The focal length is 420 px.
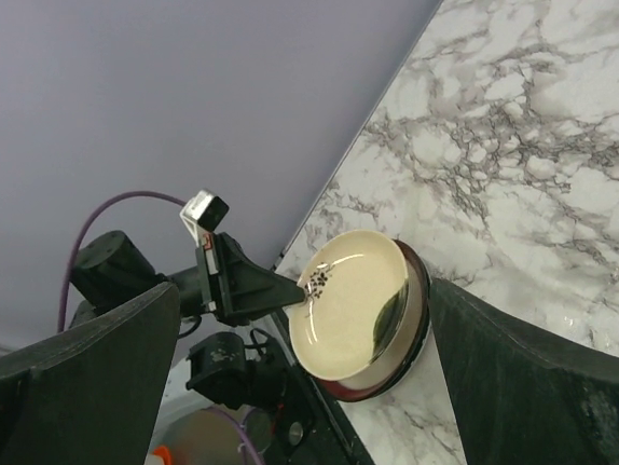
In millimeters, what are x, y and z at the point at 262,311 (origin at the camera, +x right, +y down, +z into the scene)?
(-50, 84, 455)

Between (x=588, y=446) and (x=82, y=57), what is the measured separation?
758 millimetres

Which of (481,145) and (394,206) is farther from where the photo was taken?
(394,206)

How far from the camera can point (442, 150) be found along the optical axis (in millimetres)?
580

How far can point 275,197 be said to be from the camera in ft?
2.748

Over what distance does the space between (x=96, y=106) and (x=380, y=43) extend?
20.21 inches

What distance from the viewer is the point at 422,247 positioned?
53.5cm

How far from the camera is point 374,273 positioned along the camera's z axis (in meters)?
0.414

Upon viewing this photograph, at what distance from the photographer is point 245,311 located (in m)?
0.447

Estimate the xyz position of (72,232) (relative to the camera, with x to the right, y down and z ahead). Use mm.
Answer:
(-404, 0, 728)

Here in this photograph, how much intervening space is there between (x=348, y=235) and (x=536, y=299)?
0.620ft

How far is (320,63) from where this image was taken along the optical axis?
773 mm

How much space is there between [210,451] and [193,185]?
1.532ft

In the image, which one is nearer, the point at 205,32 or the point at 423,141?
the point at 423,141

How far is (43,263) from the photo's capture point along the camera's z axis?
2.397ft

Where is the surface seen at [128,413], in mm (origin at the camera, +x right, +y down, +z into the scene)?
(-46, 46, 107)

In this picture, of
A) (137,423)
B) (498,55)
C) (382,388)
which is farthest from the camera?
(498,55)

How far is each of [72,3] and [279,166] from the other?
40.6 centimetres

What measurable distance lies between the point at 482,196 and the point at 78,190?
0.626 meters

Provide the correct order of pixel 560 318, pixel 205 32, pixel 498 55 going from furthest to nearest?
pixel 205 32
pixel 498 55
pixel 560 318

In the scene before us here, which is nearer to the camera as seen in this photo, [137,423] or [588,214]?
[137,423]

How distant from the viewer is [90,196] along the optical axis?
717mm

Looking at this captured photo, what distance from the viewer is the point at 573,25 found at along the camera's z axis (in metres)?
0.486
